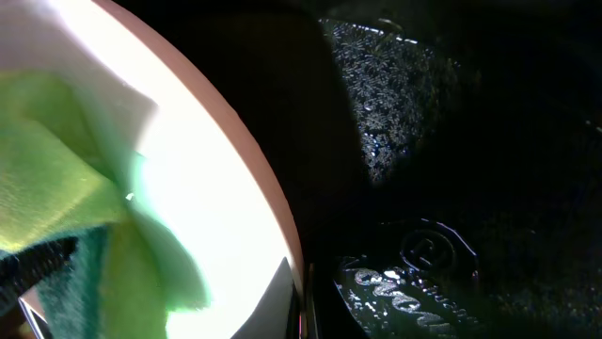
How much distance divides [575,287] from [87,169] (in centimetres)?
14.8

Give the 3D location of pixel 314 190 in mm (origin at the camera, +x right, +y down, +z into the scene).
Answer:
(5, 7, 96)

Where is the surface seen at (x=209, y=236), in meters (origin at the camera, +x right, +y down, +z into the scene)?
(-0.032, 0.025, 0.110)

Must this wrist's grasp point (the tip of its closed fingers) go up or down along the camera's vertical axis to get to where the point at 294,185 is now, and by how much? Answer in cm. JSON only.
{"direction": "up", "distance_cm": 2.9}

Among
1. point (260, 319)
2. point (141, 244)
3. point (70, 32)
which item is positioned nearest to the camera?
point (260, 319)

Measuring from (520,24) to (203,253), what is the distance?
0.115m

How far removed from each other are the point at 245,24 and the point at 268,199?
5.1cm

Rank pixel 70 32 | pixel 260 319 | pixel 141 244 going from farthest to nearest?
pixel 141 244 > pixel 70 32 > pixel 260 319

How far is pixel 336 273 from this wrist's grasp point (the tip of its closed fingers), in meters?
0.016

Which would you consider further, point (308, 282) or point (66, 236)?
point (66, 236)

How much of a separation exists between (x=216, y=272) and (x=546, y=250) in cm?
10.3

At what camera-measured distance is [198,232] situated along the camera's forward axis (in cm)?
11.1

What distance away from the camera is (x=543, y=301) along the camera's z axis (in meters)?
0.077

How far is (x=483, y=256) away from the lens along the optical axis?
0.080 m

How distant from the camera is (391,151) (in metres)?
0.082

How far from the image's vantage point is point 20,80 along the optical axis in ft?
0.331

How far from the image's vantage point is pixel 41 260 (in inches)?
4.39

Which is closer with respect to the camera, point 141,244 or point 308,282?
point 308,282

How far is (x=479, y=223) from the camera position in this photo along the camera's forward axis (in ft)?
0.256

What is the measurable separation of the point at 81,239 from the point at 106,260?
12mm

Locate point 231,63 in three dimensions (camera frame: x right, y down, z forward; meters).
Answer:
(-0.020, -0.032, 0.093)

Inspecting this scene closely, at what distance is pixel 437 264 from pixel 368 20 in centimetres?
6.8

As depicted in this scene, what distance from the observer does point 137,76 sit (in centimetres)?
9.1

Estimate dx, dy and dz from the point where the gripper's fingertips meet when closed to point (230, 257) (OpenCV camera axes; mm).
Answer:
(-24, -3, 14)

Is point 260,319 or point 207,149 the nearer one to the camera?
point 260,319

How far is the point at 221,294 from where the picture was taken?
120mm

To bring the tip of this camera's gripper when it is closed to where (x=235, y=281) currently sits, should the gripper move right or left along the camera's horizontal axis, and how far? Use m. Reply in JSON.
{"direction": "left", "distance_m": 0.023}
